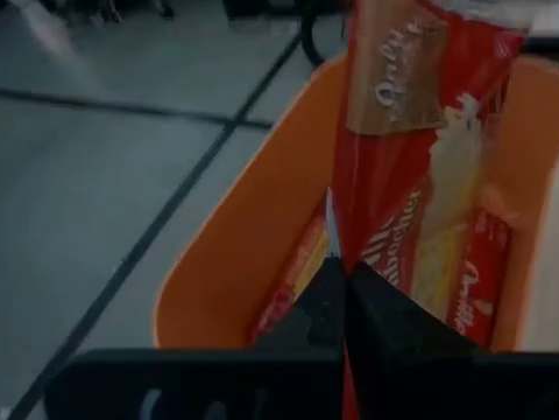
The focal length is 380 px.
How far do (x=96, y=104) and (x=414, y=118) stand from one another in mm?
2518

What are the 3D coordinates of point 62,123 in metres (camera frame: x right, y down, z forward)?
(-1.236, -0.497, 2.271)

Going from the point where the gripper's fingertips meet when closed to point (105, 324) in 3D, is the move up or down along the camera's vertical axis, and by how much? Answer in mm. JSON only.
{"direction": "down", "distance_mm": 369}

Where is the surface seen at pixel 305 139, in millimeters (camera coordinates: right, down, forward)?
(19, -50, 268)

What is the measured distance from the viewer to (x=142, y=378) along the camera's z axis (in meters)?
0.035

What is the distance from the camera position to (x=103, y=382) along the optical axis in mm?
35

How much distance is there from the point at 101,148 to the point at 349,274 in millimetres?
2131

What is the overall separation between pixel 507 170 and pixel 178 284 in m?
0.247

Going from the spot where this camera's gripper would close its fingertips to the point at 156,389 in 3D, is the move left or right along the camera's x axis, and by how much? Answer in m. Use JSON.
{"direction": "left", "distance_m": 0.031}

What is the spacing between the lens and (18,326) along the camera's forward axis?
4.685 feet

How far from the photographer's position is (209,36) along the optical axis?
8.121ft

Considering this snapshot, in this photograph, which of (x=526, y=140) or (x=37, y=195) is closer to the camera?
(x=526, y=140)

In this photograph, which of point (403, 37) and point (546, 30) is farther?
point (546, 30)

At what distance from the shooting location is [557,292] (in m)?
0.243

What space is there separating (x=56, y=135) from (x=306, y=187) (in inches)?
90.99

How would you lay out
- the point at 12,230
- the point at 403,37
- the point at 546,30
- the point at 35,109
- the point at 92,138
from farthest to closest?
the point at 35,109 > the point at 92,138 > the point at 12,230 > the point at 546,30 > the point at 403,37

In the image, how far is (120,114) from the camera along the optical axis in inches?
84.60

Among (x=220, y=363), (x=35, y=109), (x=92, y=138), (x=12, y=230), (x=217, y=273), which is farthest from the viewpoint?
(x=35, y=109)

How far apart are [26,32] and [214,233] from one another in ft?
13.321

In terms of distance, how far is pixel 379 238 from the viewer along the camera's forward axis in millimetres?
111

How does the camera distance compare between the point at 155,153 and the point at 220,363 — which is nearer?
the point at 220,363

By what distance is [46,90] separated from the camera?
2599mm

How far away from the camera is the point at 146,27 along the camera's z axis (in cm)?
284.7

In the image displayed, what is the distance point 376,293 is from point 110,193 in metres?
1.844

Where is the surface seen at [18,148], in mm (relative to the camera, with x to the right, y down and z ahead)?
(-1433, -337, 2205)

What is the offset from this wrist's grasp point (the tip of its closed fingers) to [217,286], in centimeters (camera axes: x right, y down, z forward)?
(-5.9, 2.8, 13.3)

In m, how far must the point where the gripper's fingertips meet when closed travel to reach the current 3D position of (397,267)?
0.024
